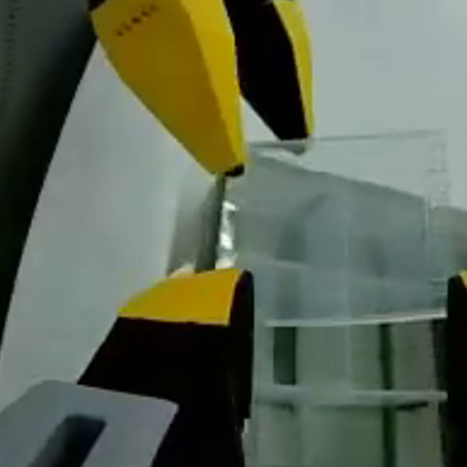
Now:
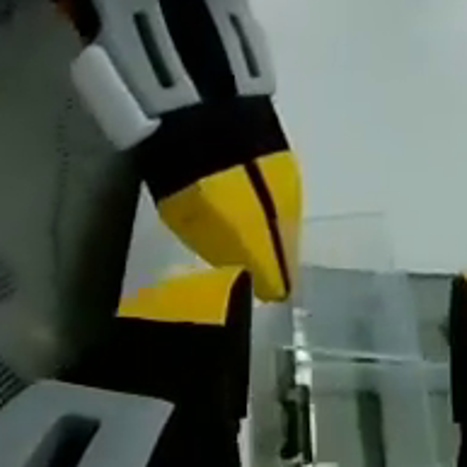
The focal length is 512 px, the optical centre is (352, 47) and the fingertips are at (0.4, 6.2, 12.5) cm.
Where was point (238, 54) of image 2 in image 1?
out of view
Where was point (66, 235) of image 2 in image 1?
[7, 117]
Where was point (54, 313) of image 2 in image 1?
out of view
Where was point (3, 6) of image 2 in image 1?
out of view
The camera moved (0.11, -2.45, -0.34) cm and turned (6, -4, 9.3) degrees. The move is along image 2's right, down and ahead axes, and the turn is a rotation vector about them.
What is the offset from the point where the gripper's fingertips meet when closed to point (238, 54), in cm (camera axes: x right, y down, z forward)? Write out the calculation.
In image 1: out of view, so can't triangulate
Depth ≈ 18.4 cm
Right of the camera = (x − centre x) × depth / focal length = (238 − 352) × 18.4 / 512 = -4.1 cm
Down from the camera = (y − centre y) × depth / focal length = (54 − 47) × 18.4 / 512 = 0.3 cm
Offset = (right, down, depth) − fingertips = (-4.1, 0.3, 18.4) − (0.4, 6.2, 12.5) = (-4.5, -5.9, 5.9) cm
Is that point where the fingertips would close? no
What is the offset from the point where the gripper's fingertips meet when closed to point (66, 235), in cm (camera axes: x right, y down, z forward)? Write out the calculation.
In image 1: (7, 117)
Lens distortion: too large to triangulate
Depth ≈ 23.6 cm
Right of the camera ≈ -15.7 cm
Down from the camera ≈ 10.4 cm
Offset = (right, down, depth) − fingertips = (-15.7, 10.4, 23.6) − (0.4, 6.2, 12.5) = (-16.1, 4.2, 11.1) cm
Is that point where the fingertips would close? no
